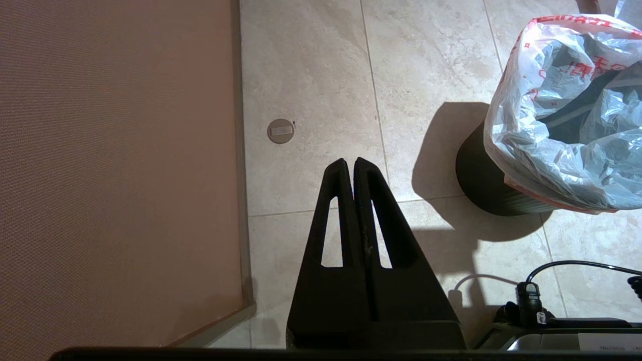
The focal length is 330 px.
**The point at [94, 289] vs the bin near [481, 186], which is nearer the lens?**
It's the point at [94, 289].

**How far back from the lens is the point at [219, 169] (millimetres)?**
About 545 millimetres from the camera.

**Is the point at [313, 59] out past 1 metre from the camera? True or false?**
false

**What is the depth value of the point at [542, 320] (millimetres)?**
It's 417 millimetres away.

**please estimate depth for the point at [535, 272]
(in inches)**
Depth: 24.8 inches.

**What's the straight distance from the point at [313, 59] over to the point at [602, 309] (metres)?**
0.809 metres

